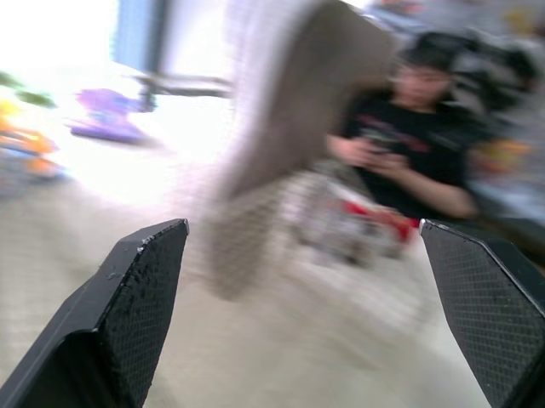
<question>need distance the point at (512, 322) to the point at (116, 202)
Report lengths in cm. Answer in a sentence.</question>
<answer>Measured in 3D, the distance from the point at (512, 322) to the point at (116, 202) is 44.0 cm.</answer>
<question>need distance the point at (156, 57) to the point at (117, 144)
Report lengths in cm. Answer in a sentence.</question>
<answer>Measured in 3D, the distance from the point at (156, 57) to the point at (117, 144) is 48.6 cm.</answer>
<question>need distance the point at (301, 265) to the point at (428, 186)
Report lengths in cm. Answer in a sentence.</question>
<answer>Measured in 3D, the distance from the point at (301, 265) to the point at (428, 186) is 58.4 cm.</answer>
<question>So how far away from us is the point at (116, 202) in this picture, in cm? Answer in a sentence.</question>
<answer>The distance from the camera to the point at (116, 202) is 42.7 cm.</answer>
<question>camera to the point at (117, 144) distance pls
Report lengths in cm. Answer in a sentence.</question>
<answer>The point at (117, 144) has a depth from the camera of 55.9 cm.</answer>
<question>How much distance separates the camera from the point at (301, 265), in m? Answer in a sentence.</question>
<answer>Measured from the camera, the point at (301, 265) is 0.453 m away.</answer>
